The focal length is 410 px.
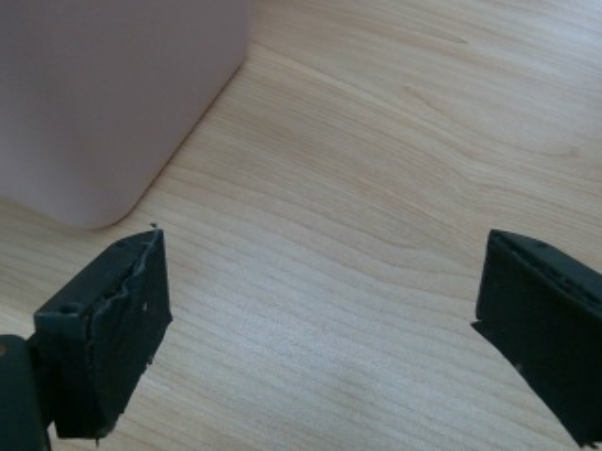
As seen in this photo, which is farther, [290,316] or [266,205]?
[266,205]

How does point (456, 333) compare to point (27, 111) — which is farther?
point (456, 333)

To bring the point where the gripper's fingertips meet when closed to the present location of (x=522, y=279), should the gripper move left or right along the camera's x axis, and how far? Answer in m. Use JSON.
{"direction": "right", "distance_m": 0.038}

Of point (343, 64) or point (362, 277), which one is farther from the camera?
point (343, 64)

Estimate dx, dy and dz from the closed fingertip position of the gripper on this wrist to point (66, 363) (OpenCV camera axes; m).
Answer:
(-0.042, 0.015, -0.050)

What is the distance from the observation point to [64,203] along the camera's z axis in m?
0.158

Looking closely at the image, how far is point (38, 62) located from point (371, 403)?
0.149 meters

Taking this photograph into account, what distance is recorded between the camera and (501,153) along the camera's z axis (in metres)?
0.218

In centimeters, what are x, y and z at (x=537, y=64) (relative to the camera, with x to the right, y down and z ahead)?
(14.4, -9.9, 25.4)

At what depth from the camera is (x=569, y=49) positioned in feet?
0.862

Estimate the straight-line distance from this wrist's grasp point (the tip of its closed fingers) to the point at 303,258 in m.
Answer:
0.067

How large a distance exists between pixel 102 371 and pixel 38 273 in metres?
0.125

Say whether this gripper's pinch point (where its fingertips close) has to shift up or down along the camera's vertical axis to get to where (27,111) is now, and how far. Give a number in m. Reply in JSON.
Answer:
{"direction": "up", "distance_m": 0.035}

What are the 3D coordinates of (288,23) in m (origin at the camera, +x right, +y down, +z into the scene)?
(-0.008, -0.125, 0.251)

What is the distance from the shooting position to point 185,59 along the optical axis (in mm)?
172

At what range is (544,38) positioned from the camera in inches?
10.47

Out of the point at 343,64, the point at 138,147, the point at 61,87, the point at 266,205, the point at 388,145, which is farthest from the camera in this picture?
the point at 343,64

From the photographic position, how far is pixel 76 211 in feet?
0.533

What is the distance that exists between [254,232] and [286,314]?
0.040 meters

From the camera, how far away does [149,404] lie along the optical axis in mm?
147

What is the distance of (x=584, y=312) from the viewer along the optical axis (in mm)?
68

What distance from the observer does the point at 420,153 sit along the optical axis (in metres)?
0.213

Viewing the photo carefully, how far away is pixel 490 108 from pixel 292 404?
190 mm

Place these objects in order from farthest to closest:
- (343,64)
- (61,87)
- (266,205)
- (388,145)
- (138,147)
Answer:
1. (343,64)
2. (388,145)
3. (266,205)
4. (138,147)
5. (61,87)

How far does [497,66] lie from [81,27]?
235 millimetres

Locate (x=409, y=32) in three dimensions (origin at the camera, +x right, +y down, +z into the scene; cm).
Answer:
(6.7, -12.1, 25.7)

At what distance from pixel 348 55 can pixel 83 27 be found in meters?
0.175
